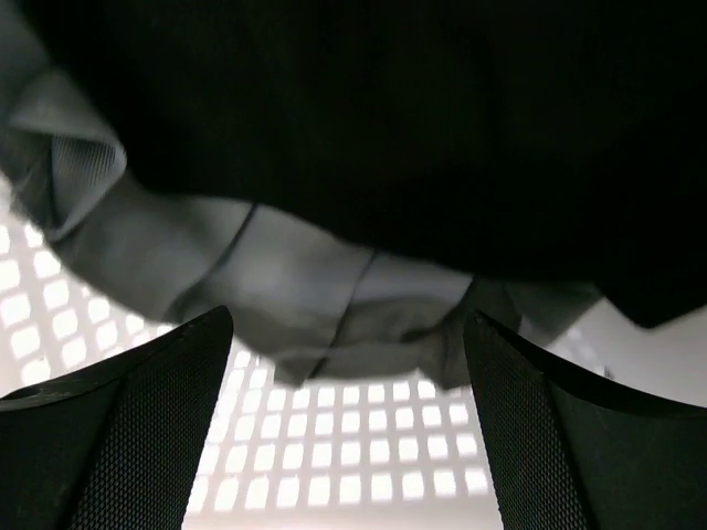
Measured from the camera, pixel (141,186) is 15.6 centimetres away.
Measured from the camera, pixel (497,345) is 11.0 centimetres away.
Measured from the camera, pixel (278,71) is 13.2 centimetres away.
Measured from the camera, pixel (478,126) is 13.1 centimetres away.
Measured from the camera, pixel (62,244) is 13.9 centimetres away.
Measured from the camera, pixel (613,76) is 11.2 centimetres away.
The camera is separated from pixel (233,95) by 14.3 centimetres.
